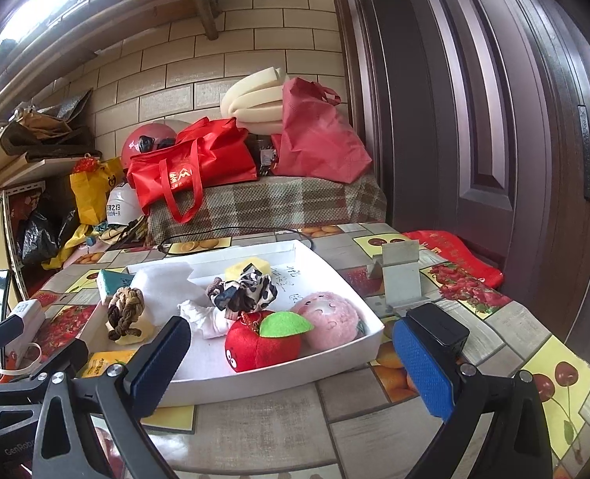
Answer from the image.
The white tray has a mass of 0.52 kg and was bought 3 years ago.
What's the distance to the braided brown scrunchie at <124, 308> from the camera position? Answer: 192 mm
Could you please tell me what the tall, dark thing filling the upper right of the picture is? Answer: It is a dark brown panelled door.
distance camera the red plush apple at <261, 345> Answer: 171 mm
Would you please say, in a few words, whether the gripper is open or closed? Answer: It is open.
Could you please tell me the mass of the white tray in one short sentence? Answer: The white tray has a mass of 0.52 kg.
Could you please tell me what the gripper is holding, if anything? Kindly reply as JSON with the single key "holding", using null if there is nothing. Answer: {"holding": null}
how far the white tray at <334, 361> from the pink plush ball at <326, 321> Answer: 38 mm
